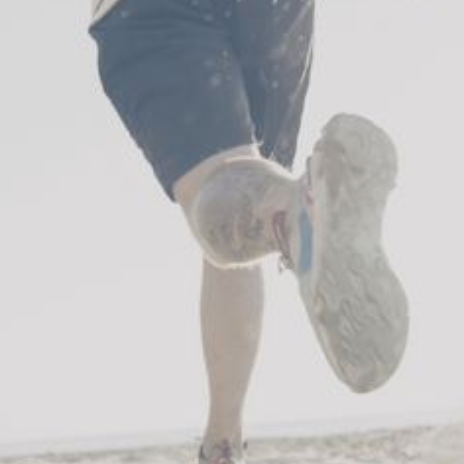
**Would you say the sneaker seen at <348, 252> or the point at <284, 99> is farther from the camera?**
The point at <284, 99>.

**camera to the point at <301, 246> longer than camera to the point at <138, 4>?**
No.

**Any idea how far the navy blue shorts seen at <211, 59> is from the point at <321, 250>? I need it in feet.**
Approximately 1.6 ft.

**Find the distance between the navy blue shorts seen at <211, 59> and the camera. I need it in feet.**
Approximately 5.0 ft.

